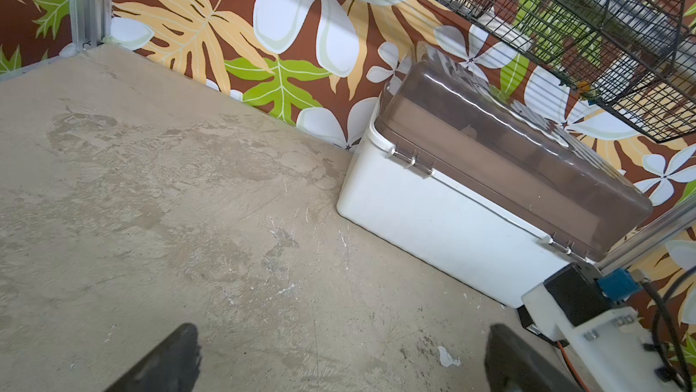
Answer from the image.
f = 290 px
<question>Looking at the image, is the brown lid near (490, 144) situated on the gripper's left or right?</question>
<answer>Right.</answer>
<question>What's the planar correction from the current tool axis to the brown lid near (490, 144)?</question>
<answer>Right: 6.6 inches, down: 1.1 inches.</answer>
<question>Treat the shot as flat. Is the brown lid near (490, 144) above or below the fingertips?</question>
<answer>Above.</answer>
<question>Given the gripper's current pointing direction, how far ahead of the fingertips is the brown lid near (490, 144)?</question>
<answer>9.6 inches.</answer>
